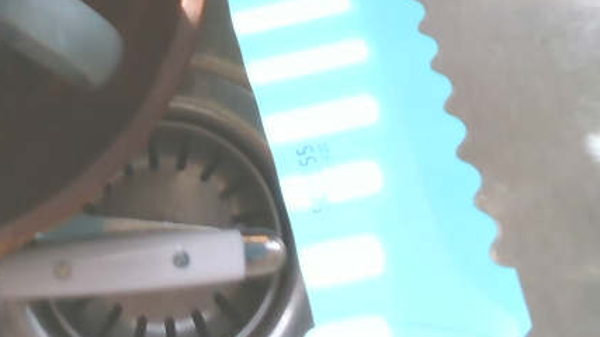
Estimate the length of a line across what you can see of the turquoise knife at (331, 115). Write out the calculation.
Real size ≈ 6.2 cm
Endpoints: (264, 130), (448, 90)
Size in the image = sqrt((448 - 264)^2 + (130 - 90)^2) = 188 px
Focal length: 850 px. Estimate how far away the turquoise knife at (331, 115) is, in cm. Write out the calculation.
Distance = focal length * real size / size in the image = 850 * 6.2 / 188 = 28.0 cm
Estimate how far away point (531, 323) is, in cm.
27.1
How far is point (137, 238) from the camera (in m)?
0.265
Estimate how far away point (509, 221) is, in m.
0.275
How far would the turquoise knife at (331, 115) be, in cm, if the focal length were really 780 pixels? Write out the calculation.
Distance = focal length * real size / size in the image = 780 * 6.2 / 188 = 25.7 cm
